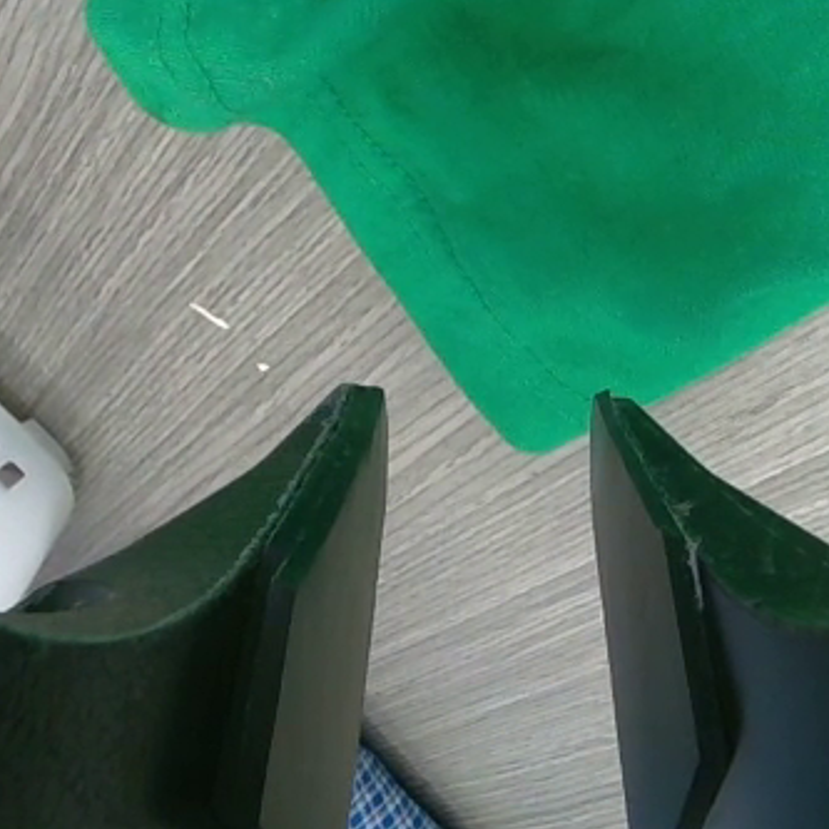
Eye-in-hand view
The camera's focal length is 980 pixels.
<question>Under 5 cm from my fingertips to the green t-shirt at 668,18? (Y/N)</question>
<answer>N</answer>
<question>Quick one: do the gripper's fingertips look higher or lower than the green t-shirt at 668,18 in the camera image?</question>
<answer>lower</answer>
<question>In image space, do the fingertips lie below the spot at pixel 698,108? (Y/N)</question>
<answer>Y</answer>
